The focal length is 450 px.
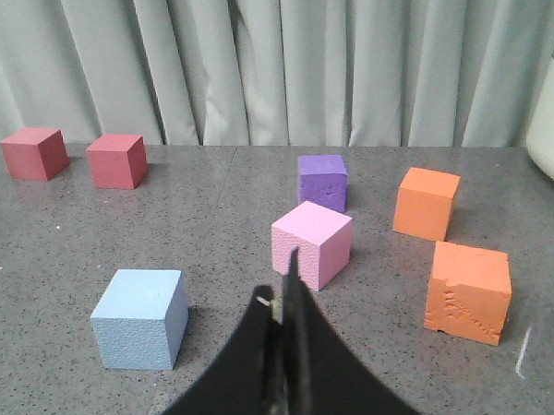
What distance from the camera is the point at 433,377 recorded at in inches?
15.02

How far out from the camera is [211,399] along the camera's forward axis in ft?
0.224

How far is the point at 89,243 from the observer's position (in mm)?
546

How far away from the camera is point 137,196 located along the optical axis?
25.11 inches

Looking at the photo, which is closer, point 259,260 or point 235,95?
point 259,260

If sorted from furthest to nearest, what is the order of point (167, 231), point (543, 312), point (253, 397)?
point (167, 231), point (543, 312), point (253, 397)

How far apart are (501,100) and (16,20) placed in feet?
2.533

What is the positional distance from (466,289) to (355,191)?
27.6 centimetres

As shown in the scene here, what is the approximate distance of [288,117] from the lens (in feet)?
2.489

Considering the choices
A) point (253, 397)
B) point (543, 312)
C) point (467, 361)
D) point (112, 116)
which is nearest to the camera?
point (253, 397)

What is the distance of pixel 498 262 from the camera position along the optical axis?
0.412 meters

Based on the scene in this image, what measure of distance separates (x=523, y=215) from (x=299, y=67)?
378 millimetres

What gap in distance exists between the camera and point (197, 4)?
668 mm

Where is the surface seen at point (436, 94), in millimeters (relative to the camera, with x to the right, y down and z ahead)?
(252, -179, 721)

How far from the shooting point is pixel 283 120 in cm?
76.0

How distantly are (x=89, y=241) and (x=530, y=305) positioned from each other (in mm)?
485

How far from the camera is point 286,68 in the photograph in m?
0.712

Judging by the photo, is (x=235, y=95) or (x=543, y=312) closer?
(x=543, y=312)

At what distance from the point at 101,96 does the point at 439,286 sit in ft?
1.978

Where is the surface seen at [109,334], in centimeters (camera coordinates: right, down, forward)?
(-13.5, 10.2, 37.1)

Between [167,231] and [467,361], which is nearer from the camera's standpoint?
[467,361]

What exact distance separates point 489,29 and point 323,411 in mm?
745

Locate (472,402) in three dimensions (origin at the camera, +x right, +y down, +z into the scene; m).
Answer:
(0.151, 0.151, 0.361)
